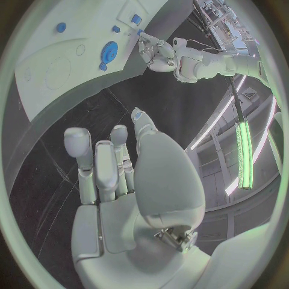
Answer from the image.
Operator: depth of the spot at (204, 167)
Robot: Approximately 228.0 cm.
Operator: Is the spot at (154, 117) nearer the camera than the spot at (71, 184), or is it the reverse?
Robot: The spot at (71, 184).
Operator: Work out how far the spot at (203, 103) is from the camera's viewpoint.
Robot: Approximately 89.7 cm.
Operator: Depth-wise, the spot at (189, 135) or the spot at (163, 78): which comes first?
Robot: The spot at (163, 78).
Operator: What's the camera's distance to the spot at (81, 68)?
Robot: Approximately 14.0 cm.
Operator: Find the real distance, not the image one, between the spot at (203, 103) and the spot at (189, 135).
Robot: Approximately 45.8 cm.
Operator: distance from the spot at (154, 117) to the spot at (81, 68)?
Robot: Approximately 96.9 cm.
